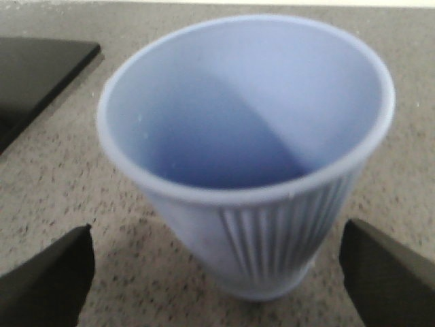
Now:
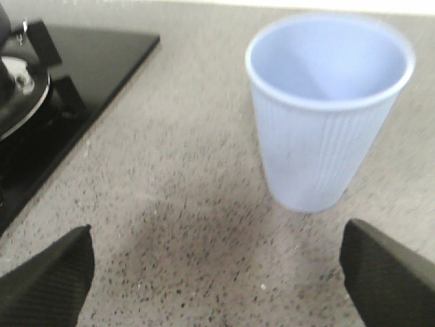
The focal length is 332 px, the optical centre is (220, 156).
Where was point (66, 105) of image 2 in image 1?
out of view
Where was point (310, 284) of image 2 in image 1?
out of view
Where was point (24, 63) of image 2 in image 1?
out of view
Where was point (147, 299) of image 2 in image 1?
out of view
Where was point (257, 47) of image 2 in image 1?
[137, 68]
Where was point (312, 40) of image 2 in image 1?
[241, 52]
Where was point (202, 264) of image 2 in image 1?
out of view
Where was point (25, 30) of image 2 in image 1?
out of view
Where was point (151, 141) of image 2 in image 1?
[60, 187]
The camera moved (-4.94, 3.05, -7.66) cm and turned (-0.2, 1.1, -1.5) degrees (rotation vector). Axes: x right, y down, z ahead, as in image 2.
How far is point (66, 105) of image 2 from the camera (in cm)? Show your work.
Match in image 1: out of view, so can't triangulate
Depth by eye ~ 33.2 cm
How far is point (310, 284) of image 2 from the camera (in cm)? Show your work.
Match in image 1: out of view, so can't triangulate
Depth by eye ~ 20.1 cm
